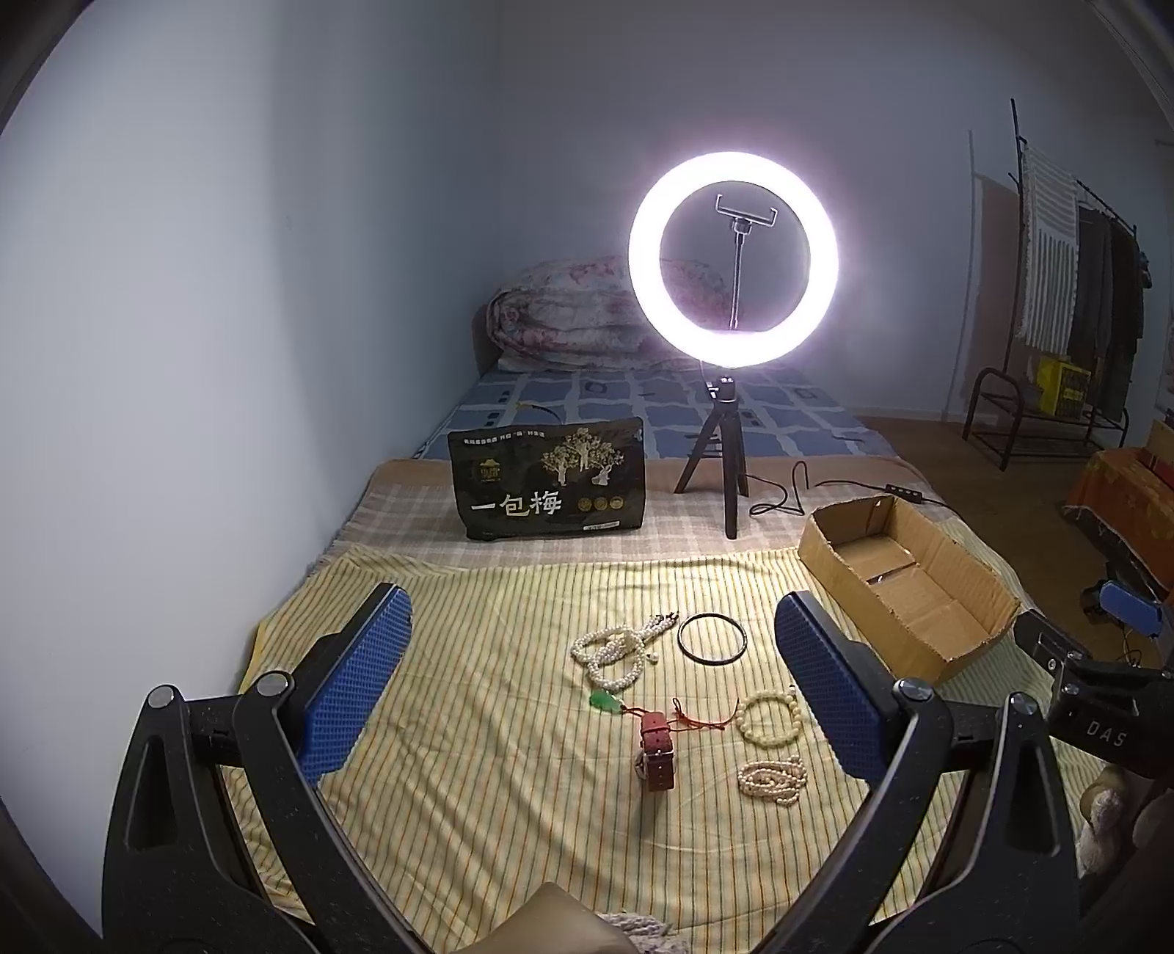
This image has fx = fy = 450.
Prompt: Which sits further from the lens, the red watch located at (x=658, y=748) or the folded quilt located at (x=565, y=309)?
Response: The folded quilt

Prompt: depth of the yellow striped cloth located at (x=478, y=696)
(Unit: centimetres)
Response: 35.3 cm

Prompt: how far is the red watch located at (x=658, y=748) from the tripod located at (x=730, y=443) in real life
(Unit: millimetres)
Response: 399 mm

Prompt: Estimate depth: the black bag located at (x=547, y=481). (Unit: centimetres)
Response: 55.5 cm

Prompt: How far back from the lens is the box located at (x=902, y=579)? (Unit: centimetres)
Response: 44.9 cm

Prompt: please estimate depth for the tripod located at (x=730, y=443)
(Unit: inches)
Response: 22.3 in

